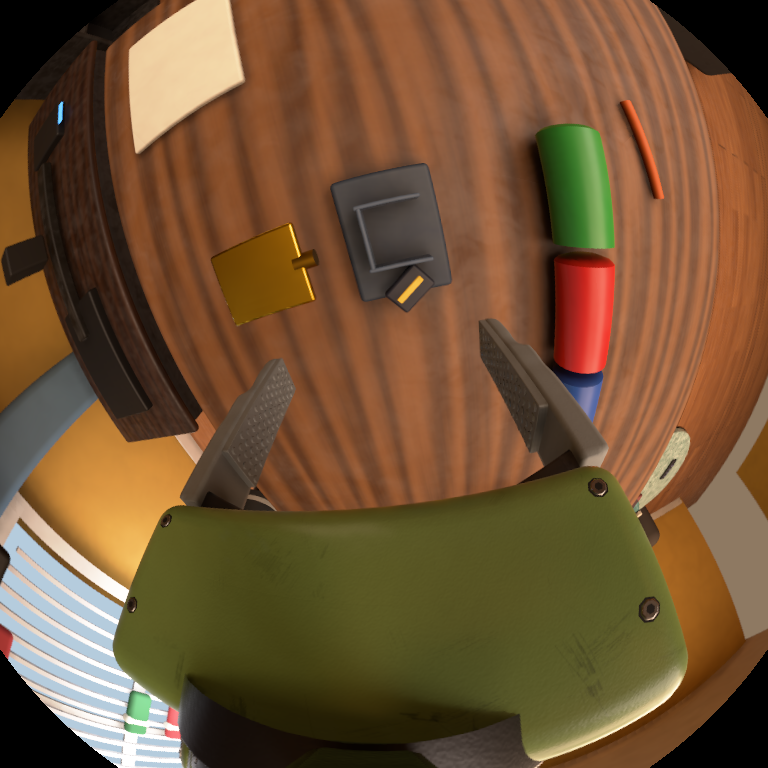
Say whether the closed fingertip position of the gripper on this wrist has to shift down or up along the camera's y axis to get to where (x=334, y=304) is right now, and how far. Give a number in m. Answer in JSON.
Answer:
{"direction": "up", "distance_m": 0.068}

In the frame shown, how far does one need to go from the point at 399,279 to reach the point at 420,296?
25mm

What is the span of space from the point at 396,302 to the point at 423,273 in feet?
0.119

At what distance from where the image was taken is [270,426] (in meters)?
0.122

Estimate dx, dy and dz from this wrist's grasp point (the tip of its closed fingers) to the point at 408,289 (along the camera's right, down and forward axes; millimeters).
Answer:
(24, -69, 93)

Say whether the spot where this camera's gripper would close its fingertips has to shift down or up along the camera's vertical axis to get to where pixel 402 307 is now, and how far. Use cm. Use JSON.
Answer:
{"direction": "up", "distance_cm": 5.6}

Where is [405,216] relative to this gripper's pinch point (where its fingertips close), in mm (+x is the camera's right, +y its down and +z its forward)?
(21, -133, 71)

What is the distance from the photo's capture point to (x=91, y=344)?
0.560 meters

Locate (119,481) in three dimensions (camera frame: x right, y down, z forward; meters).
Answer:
(-1.319, 0.486, 0.899)

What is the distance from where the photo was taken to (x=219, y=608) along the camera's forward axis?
1.25 inches

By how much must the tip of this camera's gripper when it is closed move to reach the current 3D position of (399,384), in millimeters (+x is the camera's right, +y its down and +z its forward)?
(20, 15, 184)

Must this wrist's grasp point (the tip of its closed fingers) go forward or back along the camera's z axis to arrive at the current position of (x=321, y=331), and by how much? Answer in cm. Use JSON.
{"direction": "forward", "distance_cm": 15.0}

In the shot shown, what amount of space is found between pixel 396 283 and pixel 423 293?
0.085ft

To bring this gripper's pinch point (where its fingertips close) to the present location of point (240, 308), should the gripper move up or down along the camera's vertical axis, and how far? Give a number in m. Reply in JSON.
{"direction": "up", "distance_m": 0.030}

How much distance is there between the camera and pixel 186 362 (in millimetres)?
316

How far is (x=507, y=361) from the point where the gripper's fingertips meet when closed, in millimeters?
67

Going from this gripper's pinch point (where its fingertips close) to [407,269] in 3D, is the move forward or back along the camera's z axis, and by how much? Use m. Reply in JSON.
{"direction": "forward", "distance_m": 0.087}

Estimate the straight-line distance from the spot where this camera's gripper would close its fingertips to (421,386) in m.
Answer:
0.191

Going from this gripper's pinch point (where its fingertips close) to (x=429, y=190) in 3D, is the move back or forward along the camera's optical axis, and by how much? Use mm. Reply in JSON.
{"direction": "forward", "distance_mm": 57}

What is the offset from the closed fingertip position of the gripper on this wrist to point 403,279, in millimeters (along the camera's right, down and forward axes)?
(19, -78, 91)
